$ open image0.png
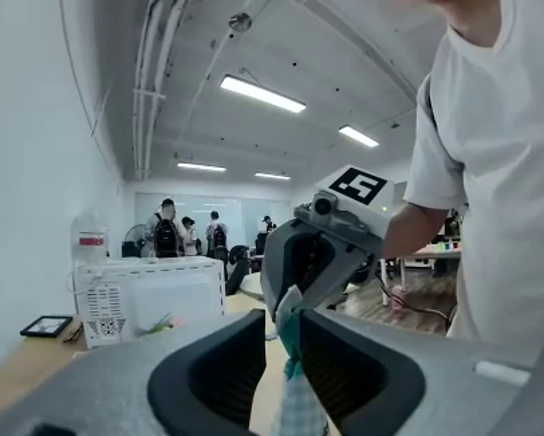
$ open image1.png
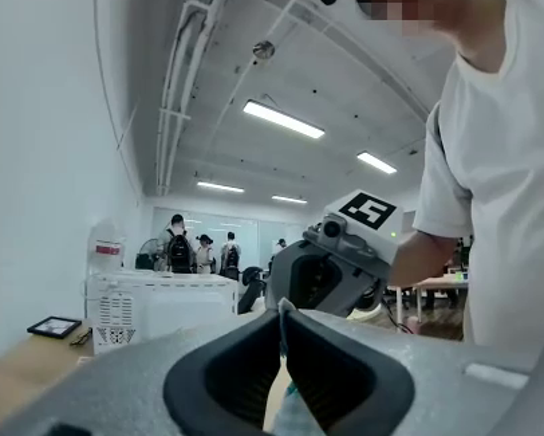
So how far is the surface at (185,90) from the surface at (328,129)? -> 299 cm.
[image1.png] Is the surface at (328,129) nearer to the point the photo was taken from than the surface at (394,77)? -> No.
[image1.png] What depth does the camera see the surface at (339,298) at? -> 16 cm.
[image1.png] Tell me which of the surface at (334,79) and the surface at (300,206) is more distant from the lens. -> The surface at (300,206).
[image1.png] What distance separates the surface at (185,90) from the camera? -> 187 cm.
